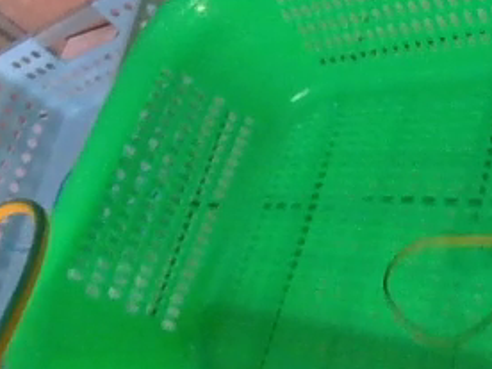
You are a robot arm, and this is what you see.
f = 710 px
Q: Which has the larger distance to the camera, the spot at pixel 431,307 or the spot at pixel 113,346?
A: The spot at pixel 113,346.
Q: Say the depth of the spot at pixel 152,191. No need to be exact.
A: About 39 centimetres.
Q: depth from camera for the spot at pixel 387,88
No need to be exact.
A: About 39 centimetres.
